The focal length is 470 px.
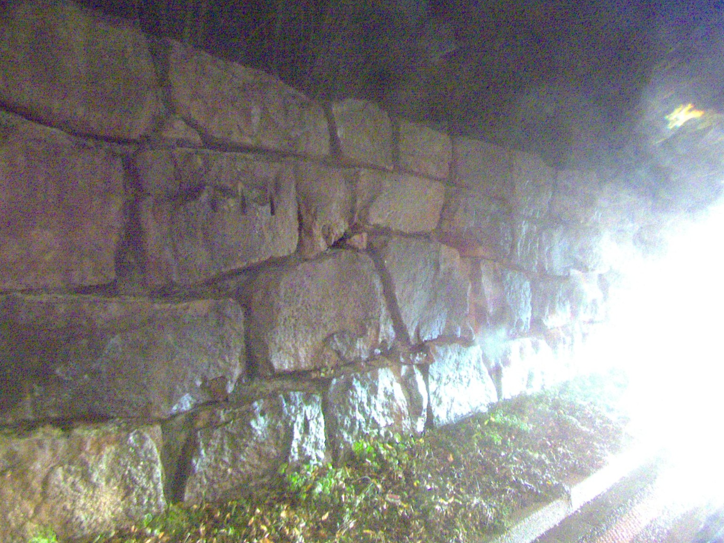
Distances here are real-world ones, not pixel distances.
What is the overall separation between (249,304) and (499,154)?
117 inches

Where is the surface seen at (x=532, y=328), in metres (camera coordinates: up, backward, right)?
(-0.56, -4.79, 1.74)

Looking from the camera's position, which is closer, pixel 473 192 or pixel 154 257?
pixel 154 257

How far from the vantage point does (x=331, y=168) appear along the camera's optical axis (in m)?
3.11

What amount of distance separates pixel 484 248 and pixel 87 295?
10.5ft

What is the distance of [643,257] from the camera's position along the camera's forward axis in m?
6.87

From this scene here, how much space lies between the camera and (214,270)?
101 inches

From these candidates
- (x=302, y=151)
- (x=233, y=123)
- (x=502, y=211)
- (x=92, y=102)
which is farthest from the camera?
(x=502, y=211)

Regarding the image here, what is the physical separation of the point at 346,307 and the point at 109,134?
1.68 metres

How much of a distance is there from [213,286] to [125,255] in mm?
520

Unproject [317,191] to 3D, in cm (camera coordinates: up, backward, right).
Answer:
(50, -302, -29)

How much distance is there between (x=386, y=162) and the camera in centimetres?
351

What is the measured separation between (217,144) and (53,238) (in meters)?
1.03

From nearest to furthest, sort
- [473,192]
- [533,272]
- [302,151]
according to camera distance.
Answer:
[302,151] < [473,192] < [533,272]

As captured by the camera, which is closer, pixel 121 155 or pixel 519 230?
pixel 121 155

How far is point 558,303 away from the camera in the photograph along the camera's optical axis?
4.97 meters

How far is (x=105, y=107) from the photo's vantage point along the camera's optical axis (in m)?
2.25

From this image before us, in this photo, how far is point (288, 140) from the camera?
114 inches

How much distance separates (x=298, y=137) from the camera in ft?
9.68

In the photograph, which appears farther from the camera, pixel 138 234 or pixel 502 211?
pixel 502 211

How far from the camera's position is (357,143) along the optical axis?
328 cm

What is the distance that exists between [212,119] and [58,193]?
2.86 feet

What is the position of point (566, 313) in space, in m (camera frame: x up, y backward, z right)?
(-0.43, -5.07, 2.21)
